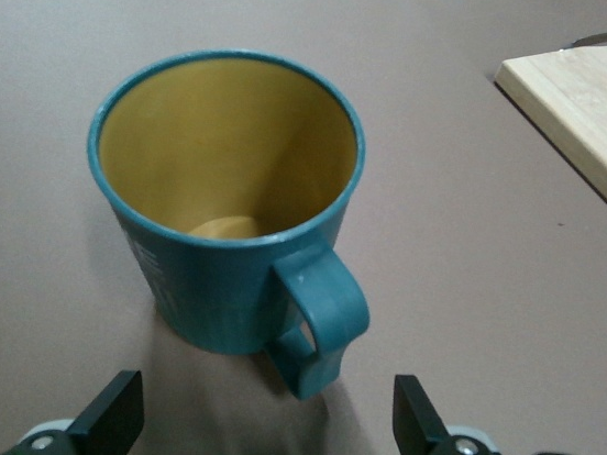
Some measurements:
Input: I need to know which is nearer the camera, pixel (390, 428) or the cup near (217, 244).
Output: The cup near (217, 244) is nearer.
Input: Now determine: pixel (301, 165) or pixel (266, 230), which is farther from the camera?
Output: Pixel (266, 230) is deeper.
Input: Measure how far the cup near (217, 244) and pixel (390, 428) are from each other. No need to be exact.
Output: I get 12 cm.
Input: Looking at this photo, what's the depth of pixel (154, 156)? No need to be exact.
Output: The camera is 16 cm from pixel (154, 156).
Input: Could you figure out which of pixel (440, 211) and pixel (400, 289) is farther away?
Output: I think pixel (440, 211).
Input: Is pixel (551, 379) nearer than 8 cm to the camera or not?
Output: no
